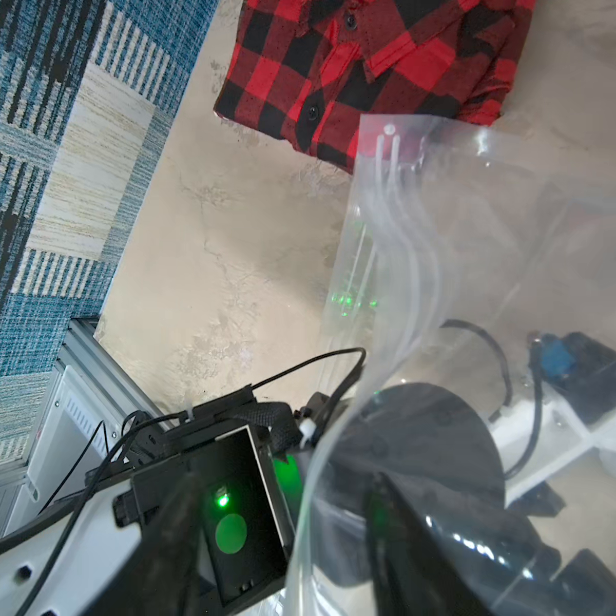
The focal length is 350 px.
- Distance between end-effector fingertips and the red-and-black buffalo-check shirt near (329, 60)?
- 13.9 in
